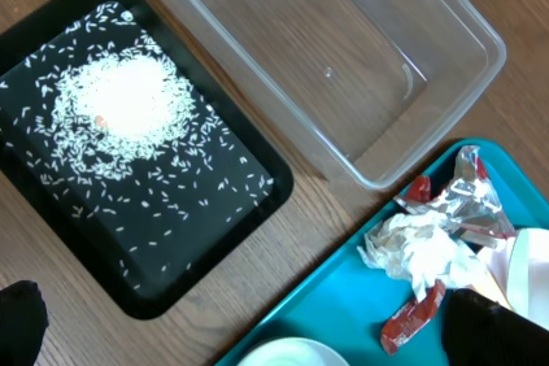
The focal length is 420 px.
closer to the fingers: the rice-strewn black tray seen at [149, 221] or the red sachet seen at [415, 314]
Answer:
rice-strewn black tray
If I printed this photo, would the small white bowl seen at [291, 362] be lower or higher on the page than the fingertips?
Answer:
lower
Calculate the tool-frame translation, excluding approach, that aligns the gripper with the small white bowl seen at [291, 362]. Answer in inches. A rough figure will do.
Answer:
2 right / 11 down
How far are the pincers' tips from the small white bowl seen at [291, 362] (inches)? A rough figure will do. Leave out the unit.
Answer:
13
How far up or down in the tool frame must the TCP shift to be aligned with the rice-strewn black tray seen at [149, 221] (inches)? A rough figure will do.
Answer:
6 down
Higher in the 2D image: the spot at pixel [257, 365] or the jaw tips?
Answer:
the jaw tips
